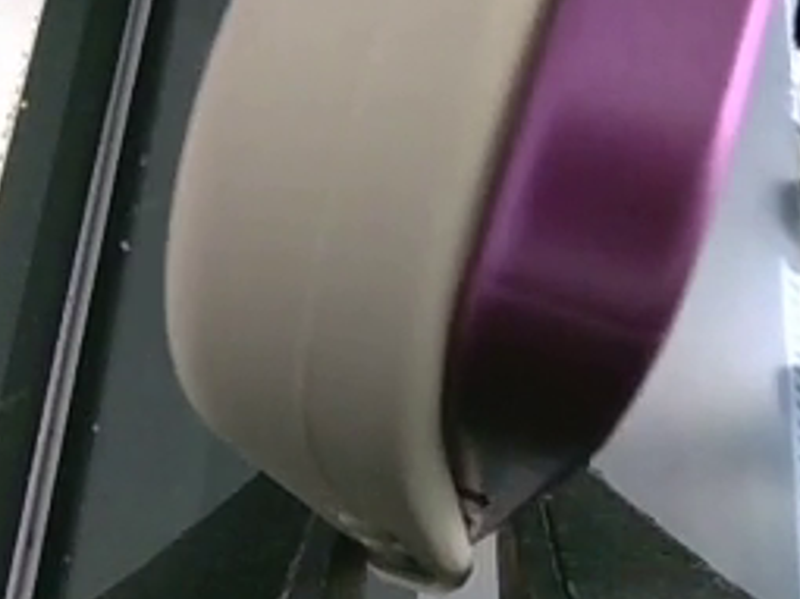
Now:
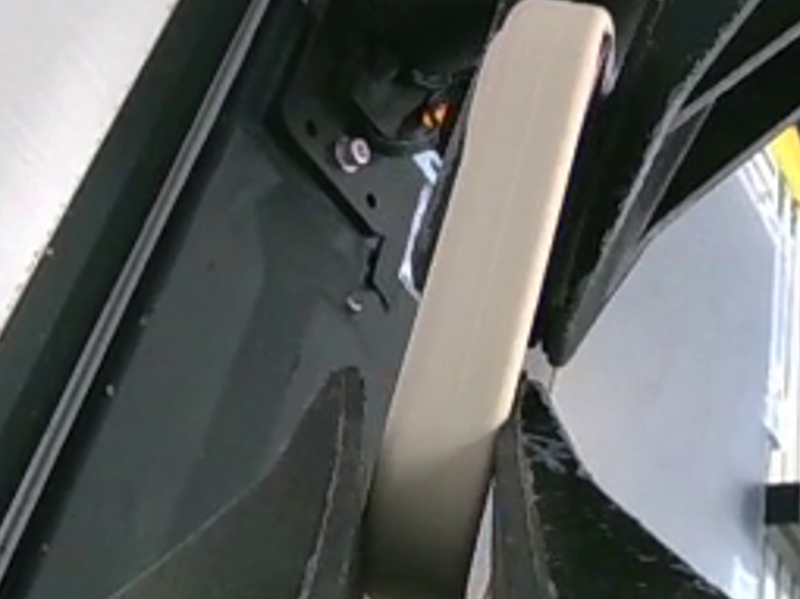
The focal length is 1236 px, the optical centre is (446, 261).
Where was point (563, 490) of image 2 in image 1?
on the gripper
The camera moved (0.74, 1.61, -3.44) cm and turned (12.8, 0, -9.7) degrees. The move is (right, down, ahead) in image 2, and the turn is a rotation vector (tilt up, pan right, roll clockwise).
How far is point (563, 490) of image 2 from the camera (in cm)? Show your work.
Match in image 1: it moves with the camera, so can't triangulate
Depth by eye: about 10.4 cm
